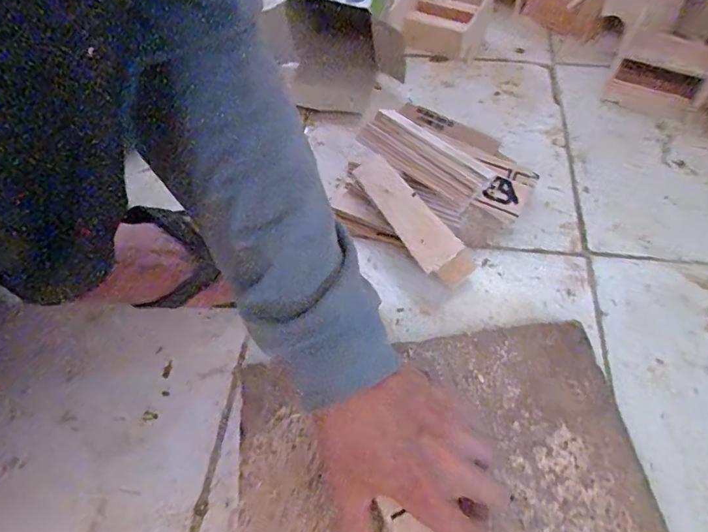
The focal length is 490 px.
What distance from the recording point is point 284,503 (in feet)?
1.11

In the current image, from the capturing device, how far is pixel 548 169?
519mm

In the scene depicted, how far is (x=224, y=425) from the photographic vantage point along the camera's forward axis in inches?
15.22

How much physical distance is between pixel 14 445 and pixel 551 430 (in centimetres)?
39.4

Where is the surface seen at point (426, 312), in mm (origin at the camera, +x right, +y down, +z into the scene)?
(64, 41, 428)

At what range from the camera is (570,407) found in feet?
1.18

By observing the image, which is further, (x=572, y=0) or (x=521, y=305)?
(x=572, y=0)

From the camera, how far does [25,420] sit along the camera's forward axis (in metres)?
0.38

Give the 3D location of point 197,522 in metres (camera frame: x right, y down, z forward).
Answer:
(-0.110, 0.180, 0.353)

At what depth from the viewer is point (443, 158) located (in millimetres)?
428

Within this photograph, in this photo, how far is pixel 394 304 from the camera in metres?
0.43

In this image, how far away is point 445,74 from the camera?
614 mm

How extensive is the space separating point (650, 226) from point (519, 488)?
0.979ft

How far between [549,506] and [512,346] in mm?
114

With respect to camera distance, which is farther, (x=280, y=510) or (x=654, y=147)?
(x=654, y=147)

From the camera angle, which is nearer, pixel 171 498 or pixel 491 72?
pixel 171 498

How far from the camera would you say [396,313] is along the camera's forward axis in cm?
42.7

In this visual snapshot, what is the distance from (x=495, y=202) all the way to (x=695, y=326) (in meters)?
0.20

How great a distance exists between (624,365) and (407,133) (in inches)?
10.79

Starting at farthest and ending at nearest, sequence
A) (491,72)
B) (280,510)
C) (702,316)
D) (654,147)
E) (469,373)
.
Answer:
1. (491,72)
2. (654,147)
3. (702,316)
4. (469,373)
5. (280,510)

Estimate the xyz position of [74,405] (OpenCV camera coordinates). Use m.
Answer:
(-0.217, 0.108, 0.391)

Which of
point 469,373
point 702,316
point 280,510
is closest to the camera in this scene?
point 280,510

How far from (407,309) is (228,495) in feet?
0.66
